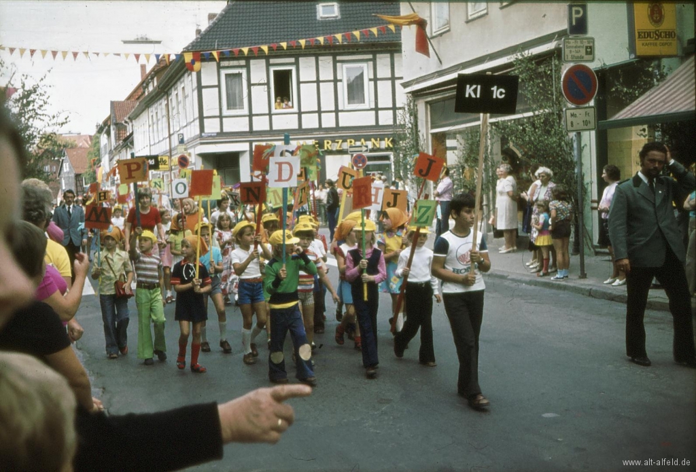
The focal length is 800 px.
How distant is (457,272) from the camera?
6531 mm

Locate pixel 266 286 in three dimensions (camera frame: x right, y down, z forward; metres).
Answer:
(-0.75, 0.47, 7.42)

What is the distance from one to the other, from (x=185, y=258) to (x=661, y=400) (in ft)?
16.3

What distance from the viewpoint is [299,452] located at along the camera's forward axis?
5.24 metres

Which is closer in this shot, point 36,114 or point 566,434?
point 566,434

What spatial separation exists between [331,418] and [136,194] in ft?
17.8

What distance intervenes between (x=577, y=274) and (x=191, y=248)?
693 cm

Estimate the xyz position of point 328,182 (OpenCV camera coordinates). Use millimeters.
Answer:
(-557, -1543, 23016)

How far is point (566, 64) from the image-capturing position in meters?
15.0

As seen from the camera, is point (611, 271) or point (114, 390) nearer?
point (114, 390)

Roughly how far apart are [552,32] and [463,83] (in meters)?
10.2

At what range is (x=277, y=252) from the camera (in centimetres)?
773

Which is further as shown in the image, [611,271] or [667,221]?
[611,271]

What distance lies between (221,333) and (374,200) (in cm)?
278

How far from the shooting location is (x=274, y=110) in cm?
3459

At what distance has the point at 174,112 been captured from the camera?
134ft

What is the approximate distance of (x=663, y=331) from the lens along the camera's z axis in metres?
8.71

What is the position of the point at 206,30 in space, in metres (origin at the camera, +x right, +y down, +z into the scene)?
(-6.02, -8.76, 34.16)

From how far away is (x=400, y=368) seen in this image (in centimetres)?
775

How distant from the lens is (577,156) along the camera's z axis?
481 inches

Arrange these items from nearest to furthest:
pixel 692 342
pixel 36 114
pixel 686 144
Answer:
pixel 692 342
pixel 36 114
pixel 686 144

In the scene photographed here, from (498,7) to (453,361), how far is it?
12063mm

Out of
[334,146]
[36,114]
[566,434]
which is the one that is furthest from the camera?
[334,146]
